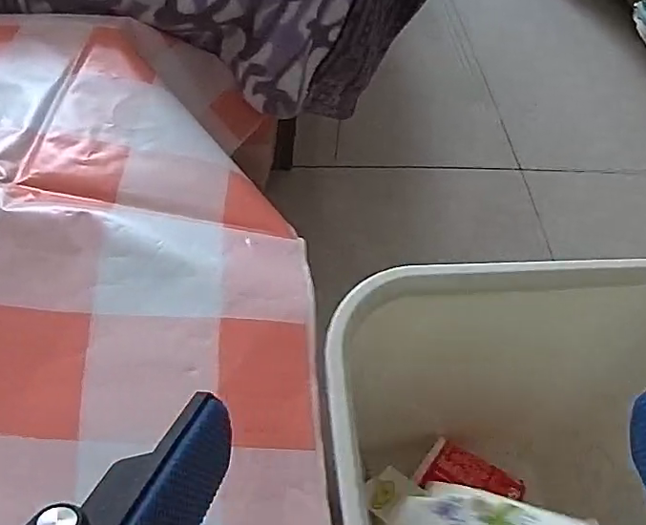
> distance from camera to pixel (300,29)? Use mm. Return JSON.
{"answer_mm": 404}
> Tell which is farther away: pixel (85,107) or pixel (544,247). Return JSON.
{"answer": "pixel (544,247)"}
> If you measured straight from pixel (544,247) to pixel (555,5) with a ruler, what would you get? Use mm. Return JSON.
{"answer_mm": 580}
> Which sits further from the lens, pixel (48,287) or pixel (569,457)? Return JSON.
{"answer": "pixel (569,457)"}
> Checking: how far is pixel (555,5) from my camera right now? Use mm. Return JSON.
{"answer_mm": 935}
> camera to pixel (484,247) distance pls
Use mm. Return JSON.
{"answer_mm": 610}
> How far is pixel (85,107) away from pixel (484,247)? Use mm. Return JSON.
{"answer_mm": 436}
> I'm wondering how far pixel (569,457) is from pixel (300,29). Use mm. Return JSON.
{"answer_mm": 390}
